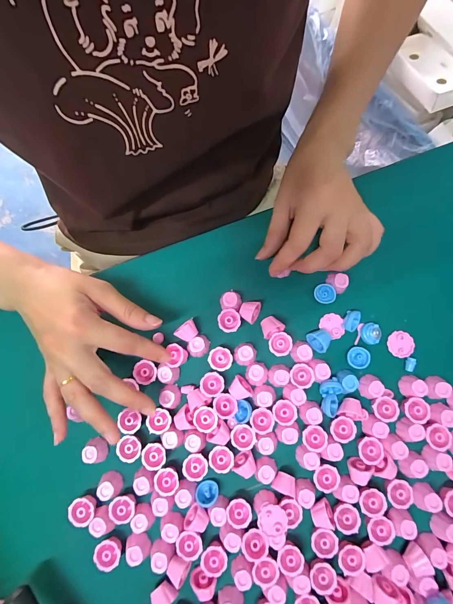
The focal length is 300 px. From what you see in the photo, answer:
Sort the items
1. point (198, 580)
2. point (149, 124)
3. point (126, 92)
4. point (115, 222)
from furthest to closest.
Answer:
1. point (115, 222)
2. point (198, 580)
3. point (149, 124)
4. point (126, 92)

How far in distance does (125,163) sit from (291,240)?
0.475 feet

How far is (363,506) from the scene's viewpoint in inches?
9.39

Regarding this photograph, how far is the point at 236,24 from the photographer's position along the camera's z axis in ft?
0.551

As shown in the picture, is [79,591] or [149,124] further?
[79,591]

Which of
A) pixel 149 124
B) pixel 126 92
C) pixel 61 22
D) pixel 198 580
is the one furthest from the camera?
pixel 198 580

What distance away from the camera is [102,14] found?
14.7cm

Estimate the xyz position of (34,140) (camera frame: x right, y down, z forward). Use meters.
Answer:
(-0.133, -0.112, 0.204)

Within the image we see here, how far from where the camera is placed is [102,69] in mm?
169

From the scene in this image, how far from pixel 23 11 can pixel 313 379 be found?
11.44 inches

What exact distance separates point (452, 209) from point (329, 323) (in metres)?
0.193

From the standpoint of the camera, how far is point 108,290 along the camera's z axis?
240 millimetres

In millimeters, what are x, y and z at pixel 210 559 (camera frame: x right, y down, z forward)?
(-13, 205, 235)

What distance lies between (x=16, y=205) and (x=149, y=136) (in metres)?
1.140

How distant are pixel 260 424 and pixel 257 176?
0.273 m

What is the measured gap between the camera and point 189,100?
0.199m

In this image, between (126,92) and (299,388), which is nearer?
(126,92)

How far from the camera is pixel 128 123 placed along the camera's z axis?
7.95 inches

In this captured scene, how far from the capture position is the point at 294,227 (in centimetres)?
24.1

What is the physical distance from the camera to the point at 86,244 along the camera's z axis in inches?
13.43

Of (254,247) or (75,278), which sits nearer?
(75,278)

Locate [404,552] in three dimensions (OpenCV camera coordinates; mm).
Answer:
(142, 200, 236)

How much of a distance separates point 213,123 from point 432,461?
1.064 ft
